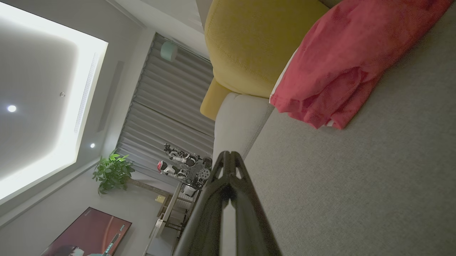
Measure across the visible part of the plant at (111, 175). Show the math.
True size ≈ 71.2 cm
Opposite edges: (103, 194), (120, 157)
Size in the image = √((120 − 103)² + (194 − 157)²) = 41 px
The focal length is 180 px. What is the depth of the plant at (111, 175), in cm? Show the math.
Depth = focal length × true size / size in the image = 180 × 71.2 / 41 = 312.6 cm
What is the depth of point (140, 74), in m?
3.54
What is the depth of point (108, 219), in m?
2.66
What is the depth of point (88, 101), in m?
2.75
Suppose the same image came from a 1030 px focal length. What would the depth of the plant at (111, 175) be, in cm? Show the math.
Depth = focal length × true size / size in the image = 1030 × 71.2 / 41 = 1788.7 cm
